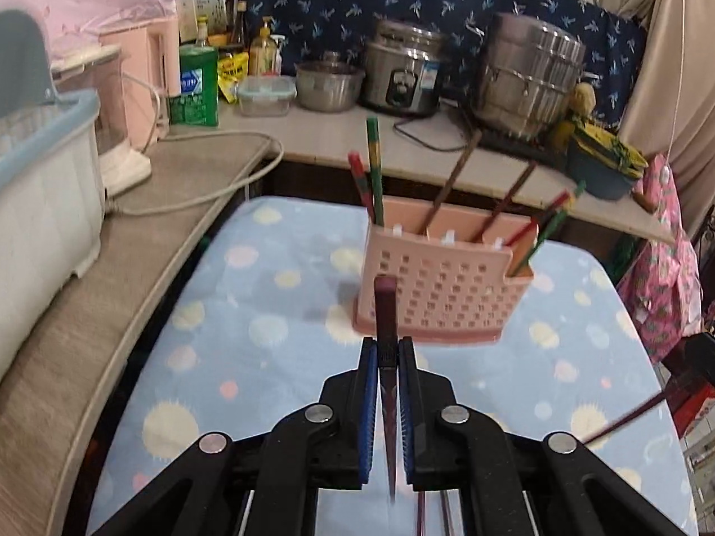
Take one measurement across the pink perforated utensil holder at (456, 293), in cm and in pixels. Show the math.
Real size: about 15.9 cm
Edges: (436, 342), (456, 206)
Size in the image = sqrt((456 - 436)^2 + (342 - 206)^2) = 137 px
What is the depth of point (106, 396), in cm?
21.4
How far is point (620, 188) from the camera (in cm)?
76.0
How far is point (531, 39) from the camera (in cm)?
65.9
